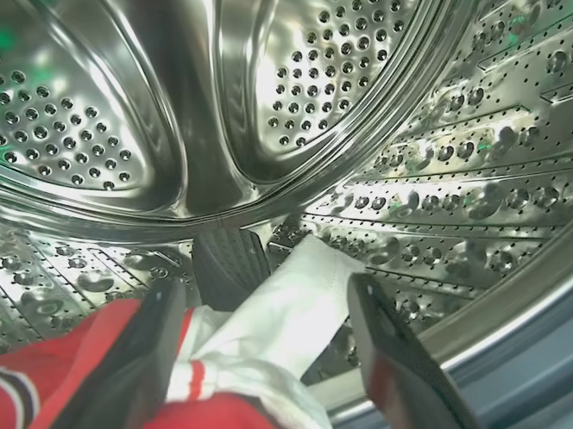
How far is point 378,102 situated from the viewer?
0.367 metres

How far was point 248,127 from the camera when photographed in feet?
1.183

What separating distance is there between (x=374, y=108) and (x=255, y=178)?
0.401 feet

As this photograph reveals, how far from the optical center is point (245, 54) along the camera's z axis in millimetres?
323

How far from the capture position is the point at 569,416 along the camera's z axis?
0.388ft

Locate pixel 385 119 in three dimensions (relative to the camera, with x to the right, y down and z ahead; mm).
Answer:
(84, -83, 371)

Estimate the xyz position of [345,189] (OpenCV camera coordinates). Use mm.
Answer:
(49, -21, 366)

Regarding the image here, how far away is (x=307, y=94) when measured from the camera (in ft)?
1.172

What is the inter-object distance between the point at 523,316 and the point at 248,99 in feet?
0.876

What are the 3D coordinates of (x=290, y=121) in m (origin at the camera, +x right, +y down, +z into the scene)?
(0.002, -0.082, 0.370)

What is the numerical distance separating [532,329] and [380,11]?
27.7 centimetres

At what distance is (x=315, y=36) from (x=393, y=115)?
9.2 centimetres

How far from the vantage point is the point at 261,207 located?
39.5 cm

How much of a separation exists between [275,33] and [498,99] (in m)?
0.168

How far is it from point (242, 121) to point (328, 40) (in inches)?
3.73

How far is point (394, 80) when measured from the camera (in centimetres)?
35.9

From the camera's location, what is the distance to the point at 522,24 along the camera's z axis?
0.280 metres

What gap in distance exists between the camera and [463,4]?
31.6 centimetres
